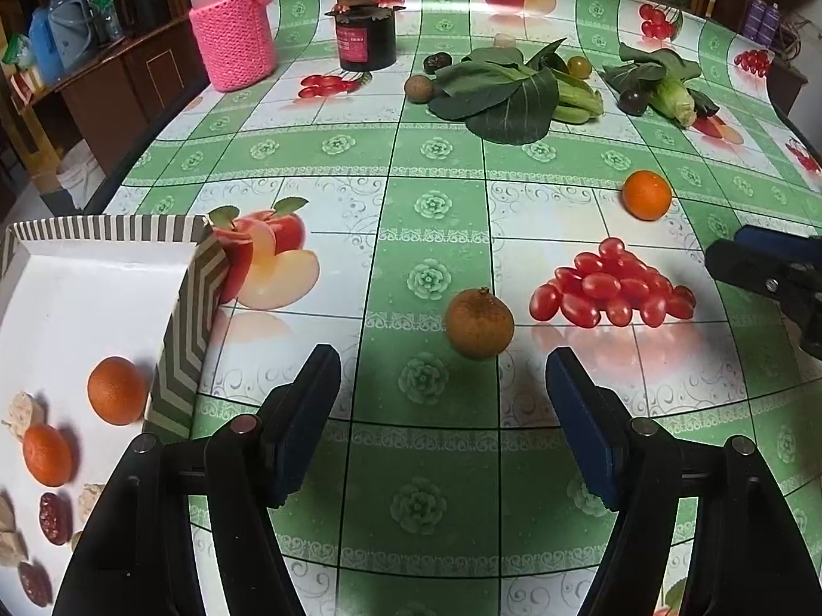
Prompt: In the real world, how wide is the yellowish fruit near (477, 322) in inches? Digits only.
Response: 1.1

